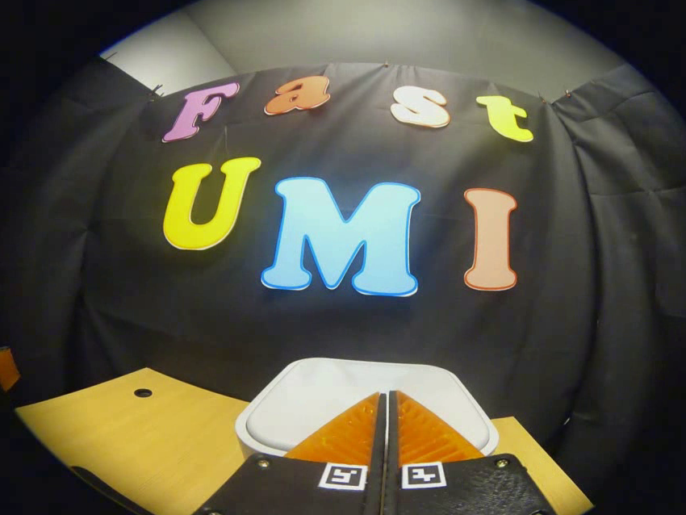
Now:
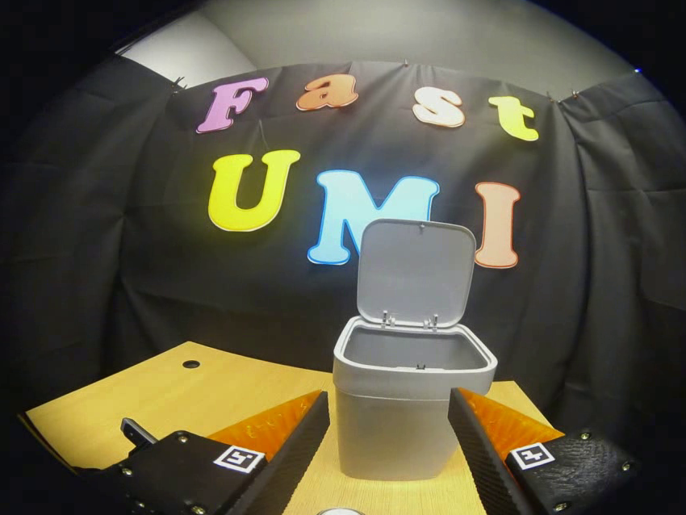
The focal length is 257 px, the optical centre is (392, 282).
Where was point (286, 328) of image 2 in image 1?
[242, 363]
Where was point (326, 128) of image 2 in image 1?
[293, 133]
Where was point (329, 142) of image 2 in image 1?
[295, 147]
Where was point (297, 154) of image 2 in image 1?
[257, 161]
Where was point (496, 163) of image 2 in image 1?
[487, 167]
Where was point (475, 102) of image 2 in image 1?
[462, 102]
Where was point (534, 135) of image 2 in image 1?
[528, 135]
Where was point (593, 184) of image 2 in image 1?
[596, 189]
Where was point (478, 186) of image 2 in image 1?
[467, 194]
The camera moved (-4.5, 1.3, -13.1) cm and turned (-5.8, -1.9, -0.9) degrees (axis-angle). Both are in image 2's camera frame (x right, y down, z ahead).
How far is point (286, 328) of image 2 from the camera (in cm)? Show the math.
Same point in image 1: (242, 363)
Lens distortion: too large to triangulate
Depth ~ 69.1 cm
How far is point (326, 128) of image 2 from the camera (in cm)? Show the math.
Same point in image 1: (293, 133)
Lens distortion: too large to triangulate
Depth ~ 63.8 cm
